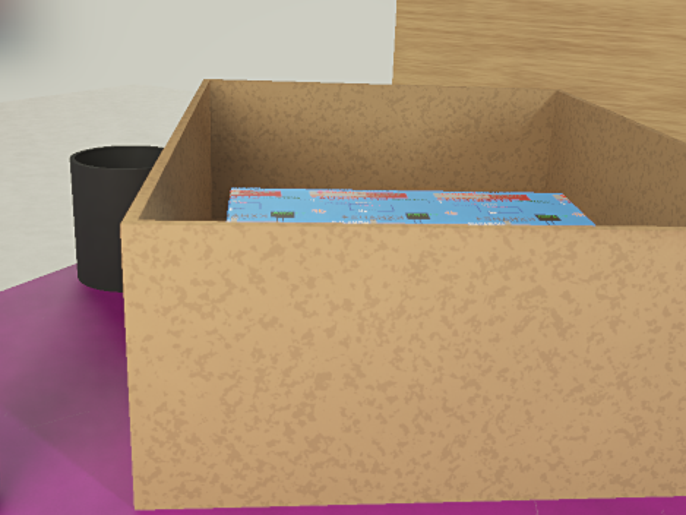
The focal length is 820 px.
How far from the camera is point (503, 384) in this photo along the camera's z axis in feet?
1.080

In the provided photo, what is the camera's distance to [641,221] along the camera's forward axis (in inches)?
21.03

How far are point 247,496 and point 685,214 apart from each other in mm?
303

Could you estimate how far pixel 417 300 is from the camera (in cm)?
31.4

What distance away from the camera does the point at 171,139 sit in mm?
436

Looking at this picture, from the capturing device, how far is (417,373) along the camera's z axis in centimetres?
32.4

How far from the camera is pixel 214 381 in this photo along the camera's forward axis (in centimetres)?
31.8

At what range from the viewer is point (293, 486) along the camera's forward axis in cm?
33.7

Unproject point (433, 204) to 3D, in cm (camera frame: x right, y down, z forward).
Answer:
(4.3, -2.5, 39.0)

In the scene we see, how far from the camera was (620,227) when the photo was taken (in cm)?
31.5

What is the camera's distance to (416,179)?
2.322 ft

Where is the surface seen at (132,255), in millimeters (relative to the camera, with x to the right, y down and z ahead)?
(-76, -1, 298)

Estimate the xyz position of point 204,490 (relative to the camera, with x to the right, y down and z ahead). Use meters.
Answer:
(-0.056, 0.094, 0.334)
